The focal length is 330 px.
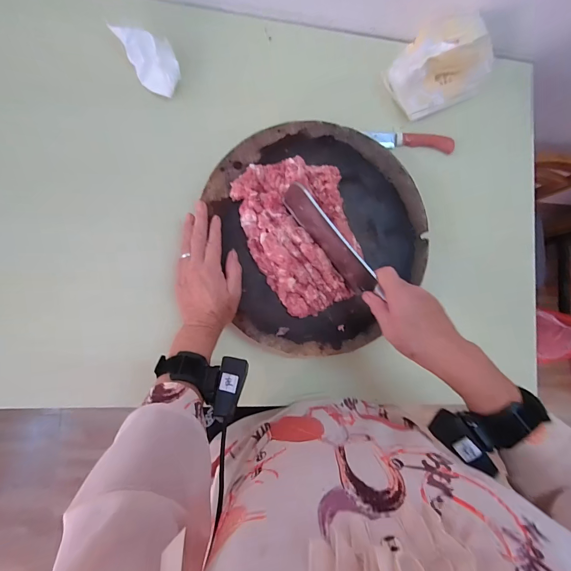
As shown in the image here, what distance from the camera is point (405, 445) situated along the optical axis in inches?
11.95

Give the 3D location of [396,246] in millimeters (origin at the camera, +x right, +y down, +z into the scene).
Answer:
(164, -58, 481)

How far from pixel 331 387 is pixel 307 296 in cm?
17.1

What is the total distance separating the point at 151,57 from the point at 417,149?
0.42 meters

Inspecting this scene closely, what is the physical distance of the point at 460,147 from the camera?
0.54 m

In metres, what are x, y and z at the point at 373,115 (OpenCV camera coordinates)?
(0.166, -0.321, 0.616)

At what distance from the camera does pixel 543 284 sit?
134.0 cm

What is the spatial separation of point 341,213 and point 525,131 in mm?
380

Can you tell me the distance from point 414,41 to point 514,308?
44.3cm

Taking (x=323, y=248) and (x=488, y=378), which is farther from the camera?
(x=323, y=248)

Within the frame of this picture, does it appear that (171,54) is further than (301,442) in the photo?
Yes

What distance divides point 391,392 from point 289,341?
200 mm

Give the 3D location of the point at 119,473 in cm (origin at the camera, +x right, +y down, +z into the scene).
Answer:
(-14.3, 16.2, 28.0)

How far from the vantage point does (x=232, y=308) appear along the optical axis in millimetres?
419

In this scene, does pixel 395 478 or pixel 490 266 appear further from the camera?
pixel 490 266

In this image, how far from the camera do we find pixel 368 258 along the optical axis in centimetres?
47.0

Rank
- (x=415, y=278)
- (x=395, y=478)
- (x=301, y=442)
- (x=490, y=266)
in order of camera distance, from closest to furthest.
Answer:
(x=395, y=478), (x=301, y=442), (x=415, y=278), (x=490, y=266)

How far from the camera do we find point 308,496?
0.24 meters

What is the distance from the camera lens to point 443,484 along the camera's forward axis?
0.23 m

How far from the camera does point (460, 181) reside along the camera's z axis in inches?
21.44

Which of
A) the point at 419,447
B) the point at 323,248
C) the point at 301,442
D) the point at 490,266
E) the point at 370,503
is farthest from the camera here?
the point at 490,266

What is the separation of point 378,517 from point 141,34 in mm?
605

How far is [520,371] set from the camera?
0.53 m
